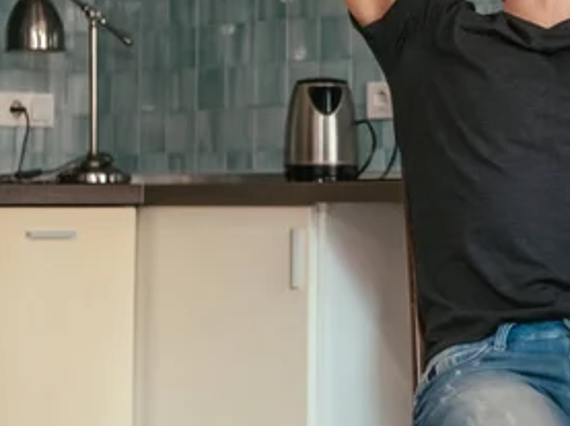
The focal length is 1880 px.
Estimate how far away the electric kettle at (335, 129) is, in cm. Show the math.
Edges: (330, 77), (330, 181)
Real size ≈ 22.3 cm
Size in the image = 181 - 77 = 104 px
Depth = focal length × real size / size in the image = 1880 × 22.3 / 104 = 403.1 cm
